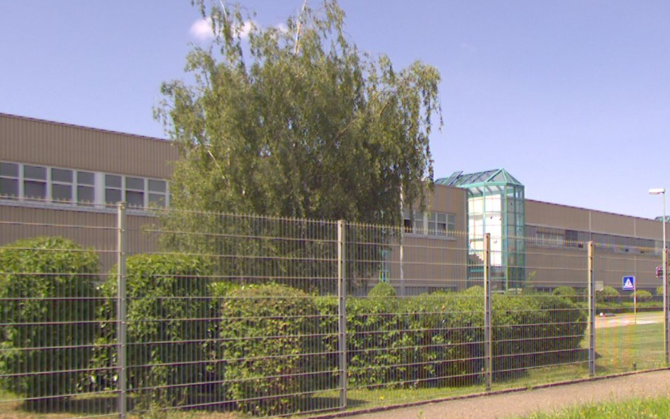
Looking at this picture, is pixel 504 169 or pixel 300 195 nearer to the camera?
pixel 300 195

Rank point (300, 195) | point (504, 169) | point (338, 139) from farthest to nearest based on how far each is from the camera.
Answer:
point (504, 169)
point (300, 195)
point (338, 139)

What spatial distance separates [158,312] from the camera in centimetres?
864

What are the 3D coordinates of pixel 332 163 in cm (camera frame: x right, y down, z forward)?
(-4, -123, 2028)

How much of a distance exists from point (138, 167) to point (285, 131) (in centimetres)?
1809

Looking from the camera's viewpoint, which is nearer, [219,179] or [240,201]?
[240,201]

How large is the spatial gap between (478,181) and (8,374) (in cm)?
5031

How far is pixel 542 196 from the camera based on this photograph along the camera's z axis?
64.2 m

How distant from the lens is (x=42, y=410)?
8409mm

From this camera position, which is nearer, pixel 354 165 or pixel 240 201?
pixel 240 201

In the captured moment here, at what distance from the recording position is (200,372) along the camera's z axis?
10.9 m

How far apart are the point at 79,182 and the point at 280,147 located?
2134 centimetres

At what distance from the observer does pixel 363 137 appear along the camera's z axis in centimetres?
1957

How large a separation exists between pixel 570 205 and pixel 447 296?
5766 cm

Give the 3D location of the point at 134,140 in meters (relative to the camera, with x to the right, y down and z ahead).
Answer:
(-10.47, -3.39, 38.59)

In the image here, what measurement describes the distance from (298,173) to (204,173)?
2.78 metres

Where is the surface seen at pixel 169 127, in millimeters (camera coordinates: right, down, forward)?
(-4505, -2131, 20155)

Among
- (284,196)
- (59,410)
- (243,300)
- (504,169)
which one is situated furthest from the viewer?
(504,169)

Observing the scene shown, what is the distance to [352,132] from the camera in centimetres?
1881

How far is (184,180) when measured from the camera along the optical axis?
21443 millimetres

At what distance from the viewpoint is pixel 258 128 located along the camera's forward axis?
1875 centimetres

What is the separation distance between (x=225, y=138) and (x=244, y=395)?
38.2ft

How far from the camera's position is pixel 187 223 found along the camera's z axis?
19630mm
